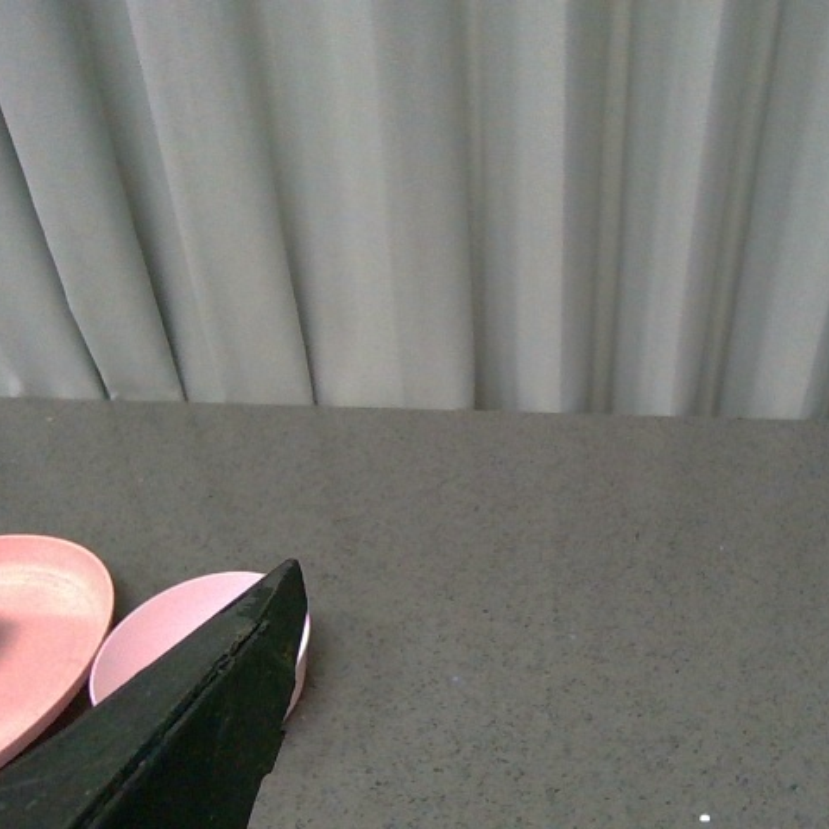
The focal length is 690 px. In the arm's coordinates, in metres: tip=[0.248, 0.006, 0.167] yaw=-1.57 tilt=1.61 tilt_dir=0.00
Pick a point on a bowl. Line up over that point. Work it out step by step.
Bowl: at (177, 612)
Spot straight below the gripper: below the picture
Error right in the picture ≈ -0.231 m
Error up in the picture ≈ 0.249 m
Picture right, in the arm's axes = (cos(yaw), sin(yaw)) = (cos(-1.57), sin(-1.57)) = (0.001, -1.000)
Picture up, in the arm's axes = (-sin(yaw), cos(yaw)) = (1.000, 0.001)
Move = error right × picture right + error up × picture up = -0.231 × (0.001, -1.000) + 0.249 × (1.000, 0.001) = (0.249, 0.231) m
Goal = tip + move = (0.248, 0.006) + (0.249, 0.231) = (0.497, 0.237) m
Distance to move = √(0.249² + 0.231²) = 0.340 m
Lined up before moving (within 0.02 m)? 0.340 ≥ 0.02, so no
